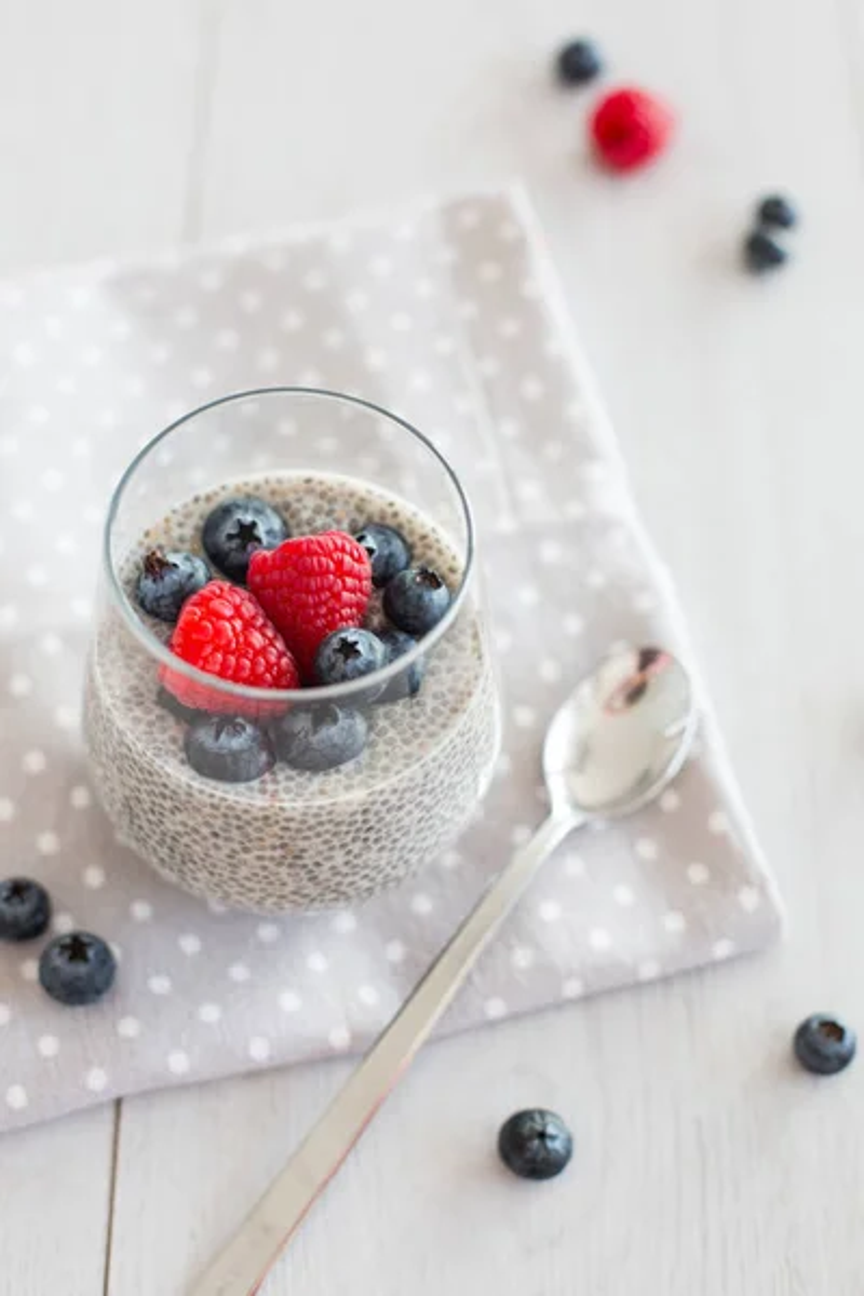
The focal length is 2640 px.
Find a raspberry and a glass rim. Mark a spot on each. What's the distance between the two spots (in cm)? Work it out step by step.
Raspberry: at (312, 590), depth ≈ 45.8 cm
Glass rim: at (284, 694), depth ≈ 44.0 cm
Difference in the image plane ≈ 1.8 cm
Depth difference = 45.8 − 44.0 = 1.8 cm
Total distance = √(difference in the image plane² + depth difference²) = √(1.8² + 1.8²) = 2.5 cm
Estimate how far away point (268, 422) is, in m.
0.50
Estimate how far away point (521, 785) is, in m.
0.52
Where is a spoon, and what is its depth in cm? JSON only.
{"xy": [579, 783], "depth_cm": 51.6}
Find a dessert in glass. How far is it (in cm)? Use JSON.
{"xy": [288, 653], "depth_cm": 46.2}
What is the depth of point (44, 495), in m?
0.55
